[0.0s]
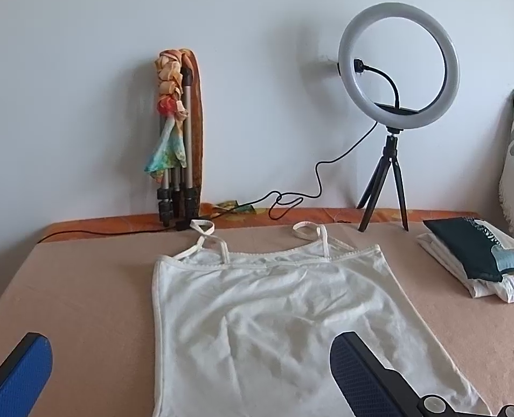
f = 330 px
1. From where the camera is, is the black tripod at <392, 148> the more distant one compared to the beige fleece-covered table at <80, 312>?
Yes.
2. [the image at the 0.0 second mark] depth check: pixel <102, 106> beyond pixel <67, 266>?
Yes.
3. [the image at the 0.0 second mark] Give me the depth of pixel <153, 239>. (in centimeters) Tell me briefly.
Somewhere near 57.1 cm.
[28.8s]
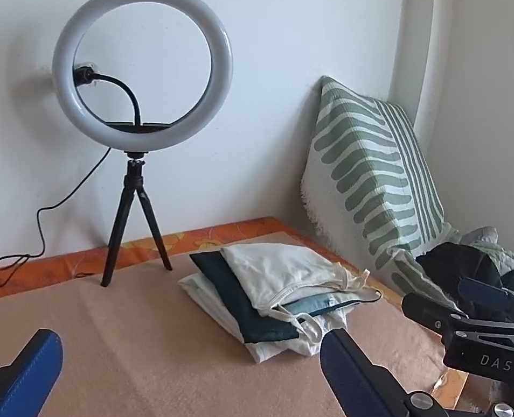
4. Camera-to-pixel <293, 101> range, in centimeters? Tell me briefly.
Around 81.4 cm.
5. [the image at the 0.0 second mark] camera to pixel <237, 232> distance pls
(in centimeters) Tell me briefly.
Somewhere near 61.1 cm.
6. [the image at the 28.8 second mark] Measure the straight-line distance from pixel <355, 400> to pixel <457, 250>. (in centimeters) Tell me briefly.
About 82.0 cm, straight-line.
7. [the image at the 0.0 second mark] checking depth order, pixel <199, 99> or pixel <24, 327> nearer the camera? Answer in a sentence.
Pixel <24, 327> is nearer.
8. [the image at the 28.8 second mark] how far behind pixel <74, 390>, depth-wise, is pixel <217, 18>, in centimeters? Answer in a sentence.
That's about 9.9 cm.
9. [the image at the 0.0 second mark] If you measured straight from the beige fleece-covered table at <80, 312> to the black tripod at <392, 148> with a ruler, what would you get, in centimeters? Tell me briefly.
~63.5 cm
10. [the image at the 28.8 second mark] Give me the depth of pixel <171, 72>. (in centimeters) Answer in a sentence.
I'd estimate 54.1 cm.
